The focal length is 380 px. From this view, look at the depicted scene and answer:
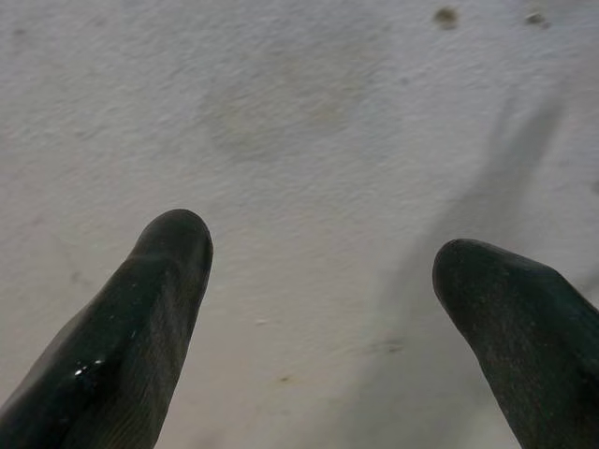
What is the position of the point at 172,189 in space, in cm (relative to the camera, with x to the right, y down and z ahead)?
(-6.2, -1.7, 18.3)

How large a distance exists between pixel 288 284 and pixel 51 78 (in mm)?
150

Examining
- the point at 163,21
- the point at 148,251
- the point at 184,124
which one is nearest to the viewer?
the point at 148,251

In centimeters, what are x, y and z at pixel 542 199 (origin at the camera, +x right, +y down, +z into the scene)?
(12.4, -1.2, 19.2)

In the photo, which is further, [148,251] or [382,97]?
[382,97]

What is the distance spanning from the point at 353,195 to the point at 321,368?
0.137 m

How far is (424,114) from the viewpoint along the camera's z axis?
0.167m

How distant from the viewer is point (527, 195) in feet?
0.626

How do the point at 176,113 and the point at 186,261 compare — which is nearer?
the point at 186,261

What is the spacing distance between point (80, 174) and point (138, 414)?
0.149 m

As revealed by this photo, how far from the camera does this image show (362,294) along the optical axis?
225 millimetres

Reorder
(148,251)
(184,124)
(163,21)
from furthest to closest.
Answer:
(184,124)
(163,21)
(148,251)

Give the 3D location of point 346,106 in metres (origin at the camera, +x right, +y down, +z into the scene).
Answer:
(0.020, -0.051, 0.164)

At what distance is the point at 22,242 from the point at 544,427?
9.18 inches

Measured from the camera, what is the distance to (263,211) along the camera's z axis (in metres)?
0.192

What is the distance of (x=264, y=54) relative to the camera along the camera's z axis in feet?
0.495

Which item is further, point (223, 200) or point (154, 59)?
point (223, 200)

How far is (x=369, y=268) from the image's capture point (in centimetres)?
21.5

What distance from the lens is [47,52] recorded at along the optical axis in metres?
0.148

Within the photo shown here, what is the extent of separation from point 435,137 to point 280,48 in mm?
80

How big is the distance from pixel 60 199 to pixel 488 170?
0.690ft

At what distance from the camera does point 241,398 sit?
279 mm

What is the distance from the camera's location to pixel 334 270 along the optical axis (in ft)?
0.705
